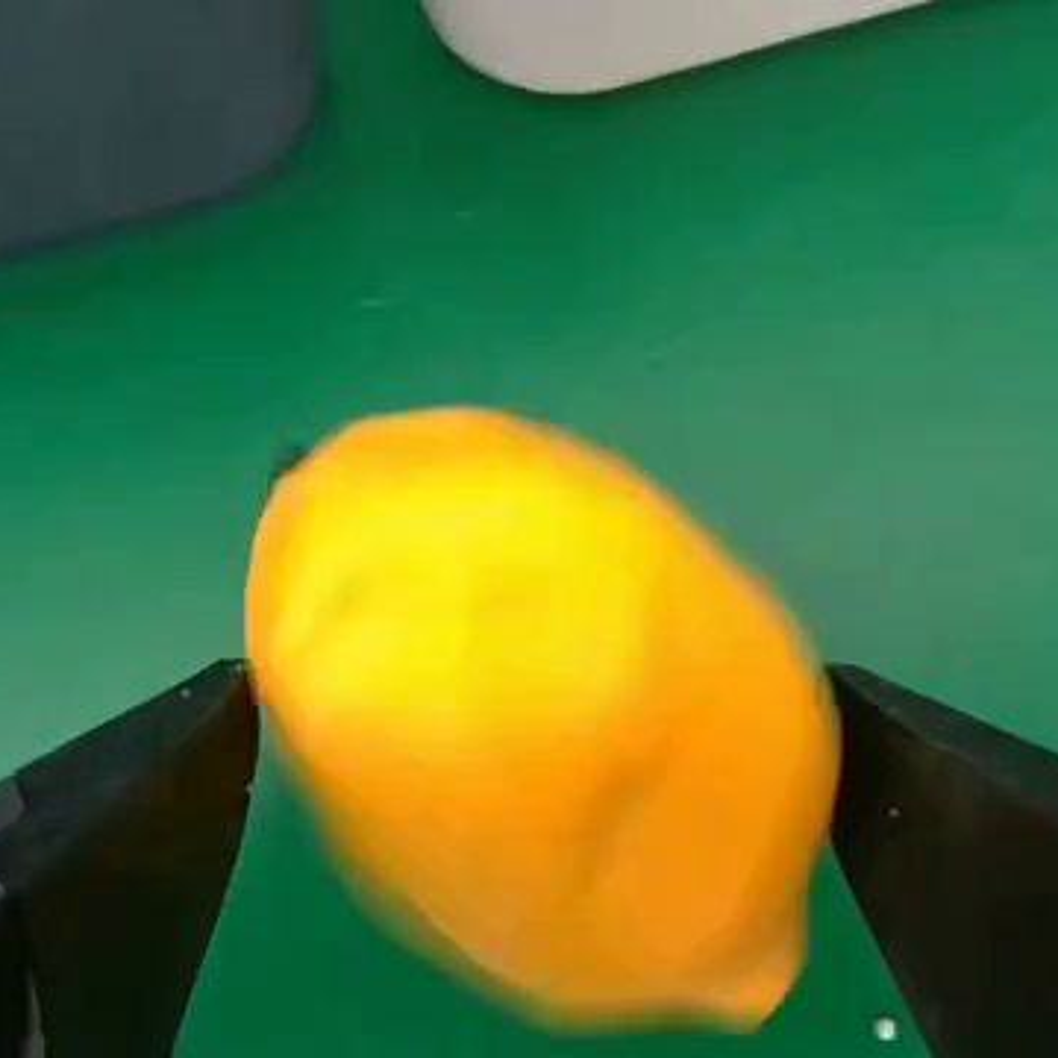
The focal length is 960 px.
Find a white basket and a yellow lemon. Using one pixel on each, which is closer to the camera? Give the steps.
White basket: pixel (548, 57), depth ≈ 13.9 cm
Yellow lemon: pixel (542, 689), depth ≈ 8.6 cm
Depths: 8.6 < 13.9
Answer: yellow lemon
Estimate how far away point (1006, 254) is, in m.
0.146
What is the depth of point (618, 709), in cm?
8.5
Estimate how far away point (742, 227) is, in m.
0.149
